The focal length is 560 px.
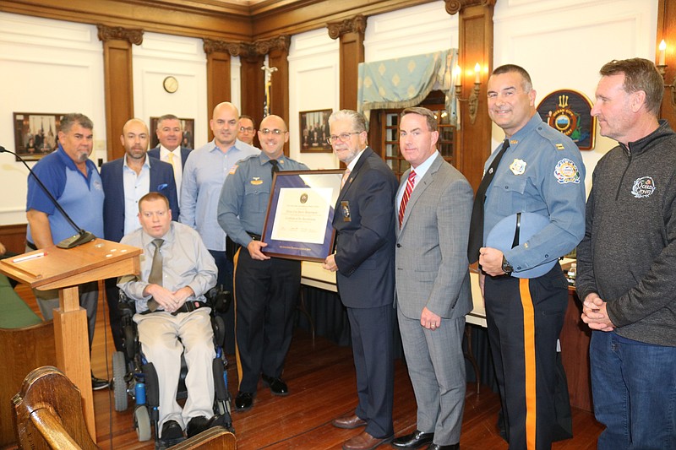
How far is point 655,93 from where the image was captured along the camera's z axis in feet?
6.79

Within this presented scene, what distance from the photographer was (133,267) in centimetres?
262

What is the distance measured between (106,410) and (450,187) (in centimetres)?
273

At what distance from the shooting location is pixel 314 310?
17.7 ft

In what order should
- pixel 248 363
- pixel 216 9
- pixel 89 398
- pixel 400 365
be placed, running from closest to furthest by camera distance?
pixel 89 398, pixel 248 363, pixel 400 365, pixel 216 9

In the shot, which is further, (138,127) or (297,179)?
(138,127)

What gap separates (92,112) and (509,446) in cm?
801

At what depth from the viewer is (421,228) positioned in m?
2.81

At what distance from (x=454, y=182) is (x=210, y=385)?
1.80 metres

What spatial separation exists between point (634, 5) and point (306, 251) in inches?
175

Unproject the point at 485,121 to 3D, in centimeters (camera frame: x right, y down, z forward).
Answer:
(181, -127, 684)

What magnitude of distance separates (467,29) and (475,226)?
16.1 feet

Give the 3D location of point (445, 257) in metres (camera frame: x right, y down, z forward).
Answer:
(0.53, 0.16, 2.73)

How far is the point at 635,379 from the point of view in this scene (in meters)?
2.09

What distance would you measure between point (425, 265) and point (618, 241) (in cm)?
95

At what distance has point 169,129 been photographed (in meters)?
5.13

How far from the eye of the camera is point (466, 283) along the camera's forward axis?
2.88 meters

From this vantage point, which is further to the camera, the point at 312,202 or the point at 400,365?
the point at 400,365

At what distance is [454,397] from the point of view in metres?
2.89

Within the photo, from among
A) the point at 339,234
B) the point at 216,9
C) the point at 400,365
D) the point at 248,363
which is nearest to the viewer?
the point at 339,234

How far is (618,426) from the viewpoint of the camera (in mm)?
2252

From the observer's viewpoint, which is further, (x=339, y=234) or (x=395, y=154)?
(x=395, y=154)

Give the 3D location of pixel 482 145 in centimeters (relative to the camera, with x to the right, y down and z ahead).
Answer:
(179, -98, 688)
